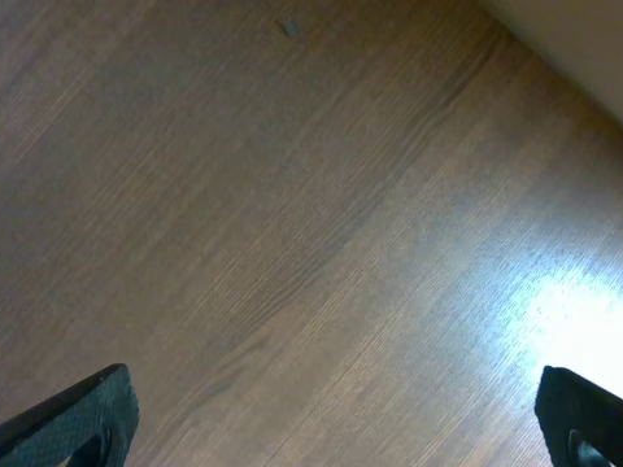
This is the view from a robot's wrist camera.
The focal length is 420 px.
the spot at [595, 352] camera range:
15.4in.
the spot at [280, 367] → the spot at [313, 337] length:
1.6in.
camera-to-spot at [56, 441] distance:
2.8in.
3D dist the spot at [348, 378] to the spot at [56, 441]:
13.5in.
